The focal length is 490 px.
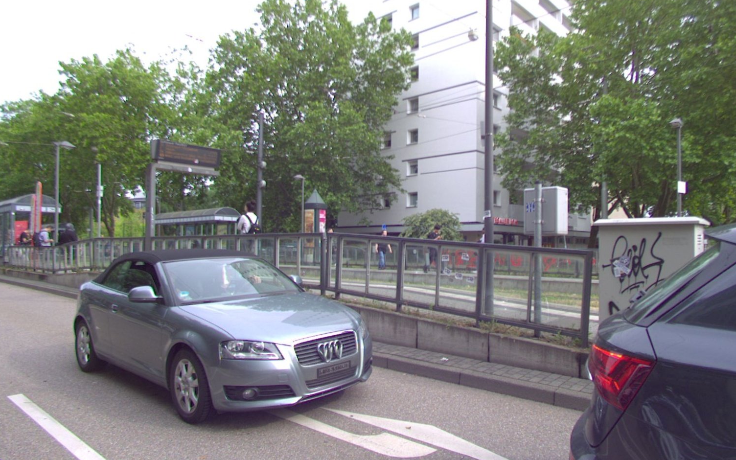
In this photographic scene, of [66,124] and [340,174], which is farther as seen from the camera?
[66,124]

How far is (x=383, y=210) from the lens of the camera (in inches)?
1816

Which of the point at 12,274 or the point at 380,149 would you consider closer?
the point at 12,274

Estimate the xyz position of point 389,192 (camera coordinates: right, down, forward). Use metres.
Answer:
(2.10, -3.42, 45.22)

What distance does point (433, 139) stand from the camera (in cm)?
4203

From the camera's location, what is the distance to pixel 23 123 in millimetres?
54244

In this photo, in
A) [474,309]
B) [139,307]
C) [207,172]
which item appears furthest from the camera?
[207,172]

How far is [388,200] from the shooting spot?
4102 centimetres

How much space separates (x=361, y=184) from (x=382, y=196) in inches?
107

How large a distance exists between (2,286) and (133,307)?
17.3 m

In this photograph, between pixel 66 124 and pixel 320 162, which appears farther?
pixel 66 124

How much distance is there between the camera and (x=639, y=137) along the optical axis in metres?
25.3

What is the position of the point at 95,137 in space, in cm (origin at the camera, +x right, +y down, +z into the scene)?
(-2089, -690, 3892)

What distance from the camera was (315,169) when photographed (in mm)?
35602

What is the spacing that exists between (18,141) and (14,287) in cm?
3941

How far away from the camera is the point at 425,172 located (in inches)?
1675

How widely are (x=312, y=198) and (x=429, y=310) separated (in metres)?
27.6

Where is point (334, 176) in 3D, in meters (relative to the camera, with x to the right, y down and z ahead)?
(-2.54, -4.05, 38.17)

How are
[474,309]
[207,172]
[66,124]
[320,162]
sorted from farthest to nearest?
[66,124] > [320,162] > [207,172] > [474,309]

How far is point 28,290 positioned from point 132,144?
97.4 ft

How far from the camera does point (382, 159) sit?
42.7 meters

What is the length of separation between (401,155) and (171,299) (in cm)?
4090

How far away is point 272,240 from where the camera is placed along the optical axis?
8157 millimetres
